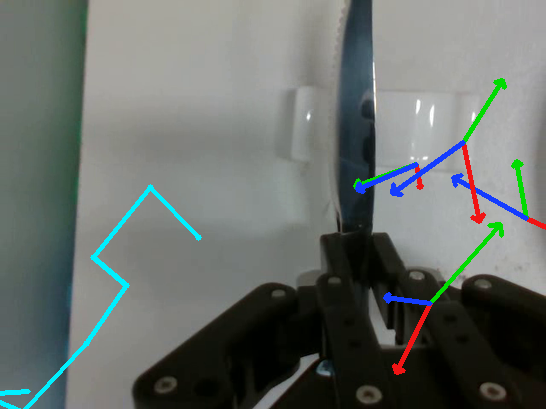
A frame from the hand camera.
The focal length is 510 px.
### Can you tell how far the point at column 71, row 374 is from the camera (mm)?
Its depth is about 270 mm.

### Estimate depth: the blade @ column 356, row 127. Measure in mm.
175 mm or so.

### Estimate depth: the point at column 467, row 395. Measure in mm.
The camera is 91 mm from the point at column 467, row 395.

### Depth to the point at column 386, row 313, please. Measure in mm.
161 mm, roughly.

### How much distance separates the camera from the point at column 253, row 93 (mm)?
I'd say 245 mm.

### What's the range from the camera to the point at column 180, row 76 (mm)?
Close to 249 mm.

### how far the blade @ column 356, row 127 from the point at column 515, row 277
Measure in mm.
It's about 113 mm.

